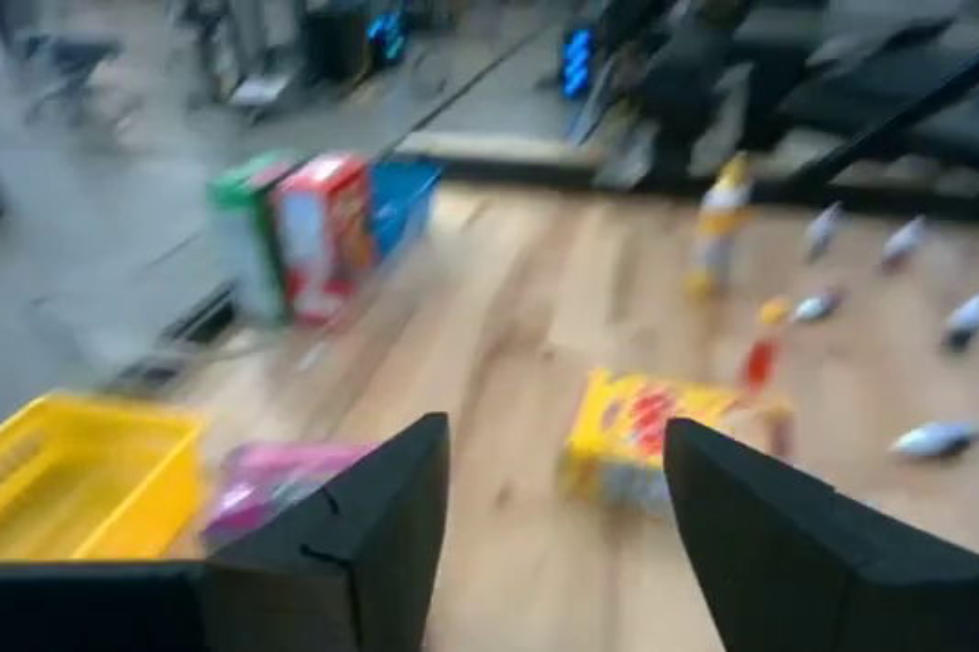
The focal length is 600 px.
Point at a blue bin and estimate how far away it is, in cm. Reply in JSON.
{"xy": [403, 182], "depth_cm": 64.9}
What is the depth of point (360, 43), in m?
3.36
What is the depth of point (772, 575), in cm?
7.2
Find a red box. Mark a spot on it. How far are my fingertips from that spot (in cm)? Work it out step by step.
Where the fingertips would meet: at (560, 440), depth ≈ 11.0 cm
Red box: at (322, 193), depth ≈ 45.6 cm
Ahead = object depth − fingertip depth = 45.6 − 11.0 = 34.6 cm
Right of the fingertips ≈ -15.0 cm
Down from the fingertips ≈ -12.9 cm
Distance = √(ahead² + right² + down²) = √(34.6² + (-15.0)² + (-12.9)²) = 39.9 cm
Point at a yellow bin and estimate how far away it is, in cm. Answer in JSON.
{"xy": [68, 487], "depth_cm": 36.7}
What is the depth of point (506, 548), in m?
0.34
